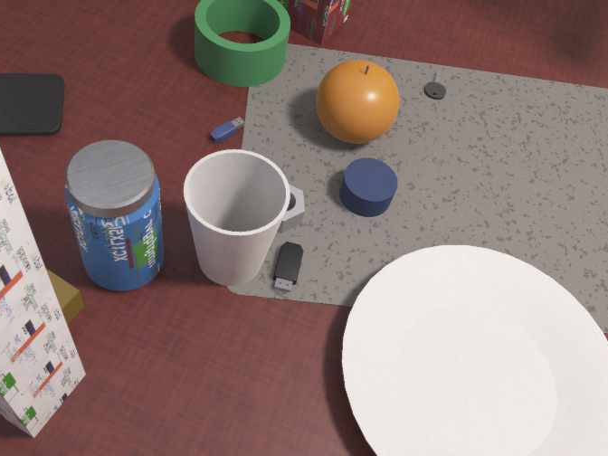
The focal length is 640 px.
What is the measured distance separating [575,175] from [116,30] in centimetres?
51.0

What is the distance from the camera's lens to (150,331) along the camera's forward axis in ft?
1.660

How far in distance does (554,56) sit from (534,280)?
1.123ft

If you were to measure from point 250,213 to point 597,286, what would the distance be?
32.8 centimetres

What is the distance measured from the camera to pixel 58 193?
563mm

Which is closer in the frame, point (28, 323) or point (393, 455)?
point (28, 323)

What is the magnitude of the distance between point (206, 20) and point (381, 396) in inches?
16.44

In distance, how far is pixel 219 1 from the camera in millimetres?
668

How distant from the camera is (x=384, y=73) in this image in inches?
23.84

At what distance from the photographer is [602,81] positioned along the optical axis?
0.759 metres

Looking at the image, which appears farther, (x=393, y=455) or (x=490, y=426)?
(x=490, y=426)

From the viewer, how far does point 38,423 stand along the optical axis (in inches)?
17.45

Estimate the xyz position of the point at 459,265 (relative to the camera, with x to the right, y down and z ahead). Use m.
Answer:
(0.136, 0.033, 0.563)

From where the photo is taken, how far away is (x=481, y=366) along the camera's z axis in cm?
52.7

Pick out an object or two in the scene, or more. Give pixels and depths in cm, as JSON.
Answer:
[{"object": "plug", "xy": [226, 130], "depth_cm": 61.8}, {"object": "cup", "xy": [234, 205], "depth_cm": 53.7}]

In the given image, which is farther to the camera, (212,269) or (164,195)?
(164,195)

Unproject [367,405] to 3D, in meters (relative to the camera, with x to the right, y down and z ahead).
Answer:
(0.048, 0.133, 0.480)

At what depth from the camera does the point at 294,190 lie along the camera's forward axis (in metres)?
0.577
